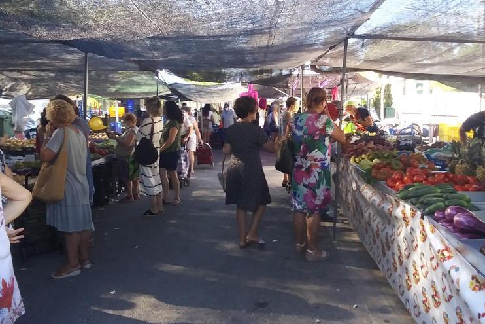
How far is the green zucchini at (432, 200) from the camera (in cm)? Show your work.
Endpoints: (419, 201), (444, 200)
Actual size ≈ 20.4 cm
Size in pixels = √((444 − 419)² + (201 − 200)²) = 25 px
Focal length ≈ 470 px
Distance = focal length × actual size / size in pixels = 470 × 20.4 / 25 = 383.5 cm
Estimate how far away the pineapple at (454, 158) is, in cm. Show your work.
Endpoints: (456, 141), (453, 172)
Actual size ≈ 36.9 cm
Size in pixels = √((456 − 453)² + (172 − 141)²) = 31 px
Distance = focal length × actual size / size in pixels = 470 × 36.9 / 31 = 559.5 cm
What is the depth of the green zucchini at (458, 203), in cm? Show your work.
Endpoints: (444, 202), (468, 203)
Actual size ≈ 19.1 cm
Size in pixels = √((468 − 444)² + (203 − 202)²) = 24 px
Distance = focal length × actual size / size in pixels = 470 × 19.1 / 24 = 374.0 cm
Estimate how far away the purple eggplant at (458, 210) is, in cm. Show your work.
Endpoints: (445, 218), (467, 209)
Actual size ≈ 16.6 cm
Size in pixels = √((467 − 445)² + (218 − 209)²) = 24 px
Distance = focal length × actual size / size in pixels = 470 × 16.6 / 24 = 325.1 cm
